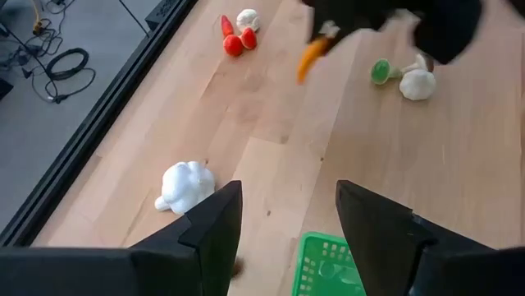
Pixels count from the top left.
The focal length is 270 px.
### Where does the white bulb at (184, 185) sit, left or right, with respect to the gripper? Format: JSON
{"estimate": "left"}

